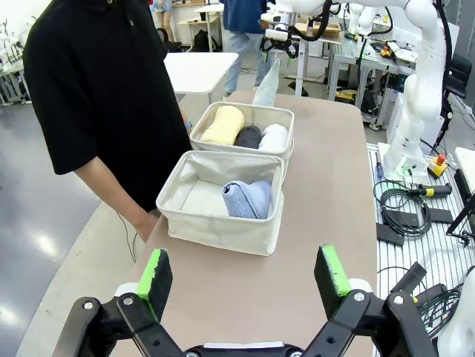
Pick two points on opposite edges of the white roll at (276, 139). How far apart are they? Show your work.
Real size ≈ 8.0 cm
Endpoints: (262, 136), (287, 142)
Size in the image = √((287 − 262)² + (142 − 136)²) = 26 px
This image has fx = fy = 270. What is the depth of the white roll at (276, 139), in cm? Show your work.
Depth = focal length × real size ÷ size in the image = 270 × 8.0 ÷ 26 = 83.1 cm
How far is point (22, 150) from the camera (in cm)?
257.9
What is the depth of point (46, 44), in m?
0.417
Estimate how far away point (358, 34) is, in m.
2.076
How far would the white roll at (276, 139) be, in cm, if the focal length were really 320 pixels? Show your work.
Depth = focal length × real size ÷ size in the image = 320 × 8.0 ÷ 26 = 98.5 cm
